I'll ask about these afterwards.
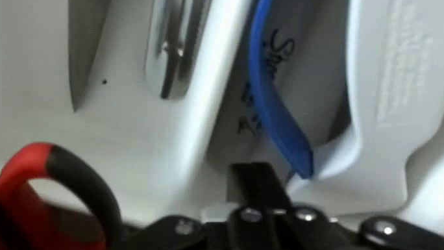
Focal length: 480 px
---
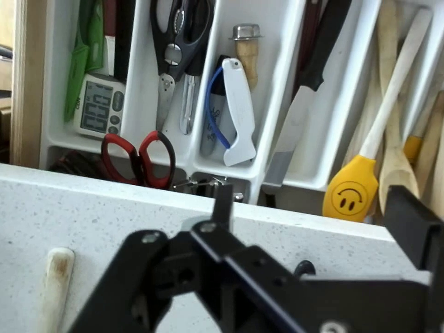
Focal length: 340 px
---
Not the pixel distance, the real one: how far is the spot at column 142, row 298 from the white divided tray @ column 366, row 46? roughly 16.9 inches
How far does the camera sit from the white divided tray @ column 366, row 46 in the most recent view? roughly 16.6 inches
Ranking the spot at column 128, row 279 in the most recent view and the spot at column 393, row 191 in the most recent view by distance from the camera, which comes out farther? the spot at column 393, row 191 in the most recent view
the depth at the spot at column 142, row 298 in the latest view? roughly 3.6 inches
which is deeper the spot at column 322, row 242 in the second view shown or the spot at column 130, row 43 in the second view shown the spot at column 130, row 43 in the second view shown
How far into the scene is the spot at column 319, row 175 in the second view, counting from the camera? roughly 18.9 inches
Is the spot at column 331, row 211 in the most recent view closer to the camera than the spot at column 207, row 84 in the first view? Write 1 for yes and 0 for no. 0
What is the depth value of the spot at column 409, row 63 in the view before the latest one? roughly 5.7 inches
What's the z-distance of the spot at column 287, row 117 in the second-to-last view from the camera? roughly 6.6 inches
